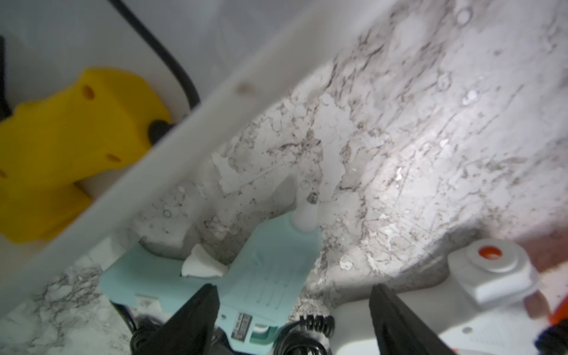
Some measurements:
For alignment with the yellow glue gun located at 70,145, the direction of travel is left.
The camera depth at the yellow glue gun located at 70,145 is 76 mm.
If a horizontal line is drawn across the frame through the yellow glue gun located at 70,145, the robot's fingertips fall below it.
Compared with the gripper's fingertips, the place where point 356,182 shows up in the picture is higher.
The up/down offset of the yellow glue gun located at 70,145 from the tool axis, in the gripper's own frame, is 65 mm up.
